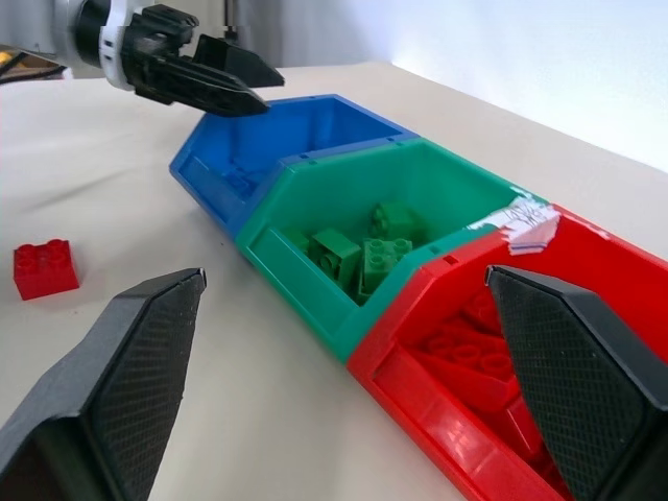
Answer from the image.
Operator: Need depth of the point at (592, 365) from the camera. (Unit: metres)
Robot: 0.065
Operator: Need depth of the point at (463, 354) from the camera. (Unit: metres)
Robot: 0.210
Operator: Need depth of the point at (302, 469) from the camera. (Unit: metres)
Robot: 0.193
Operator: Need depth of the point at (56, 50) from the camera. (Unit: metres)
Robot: 0.271
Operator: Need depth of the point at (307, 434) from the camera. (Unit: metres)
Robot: 0.206
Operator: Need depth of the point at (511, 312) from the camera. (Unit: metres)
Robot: 0.092
